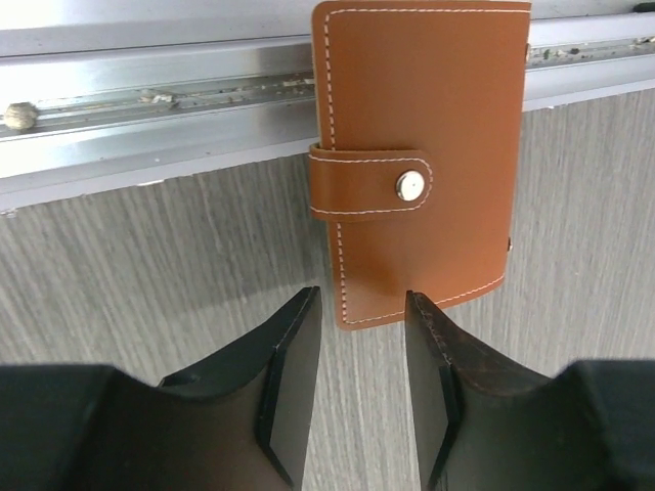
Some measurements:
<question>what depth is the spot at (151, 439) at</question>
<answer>roughly 4 centimetres</answer>
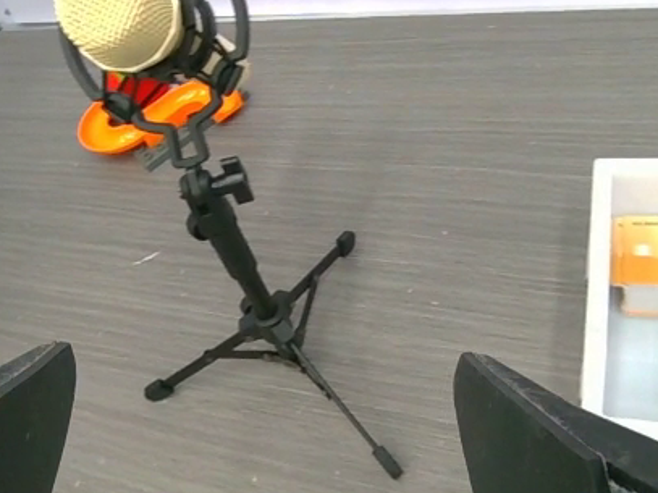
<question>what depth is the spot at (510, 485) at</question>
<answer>roughly 12 centimetres</answer>
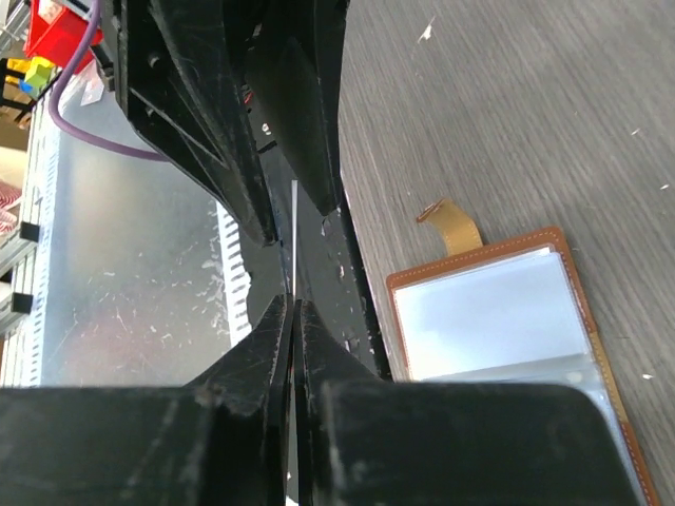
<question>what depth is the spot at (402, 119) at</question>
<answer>roughly 34 centimetres</answer>
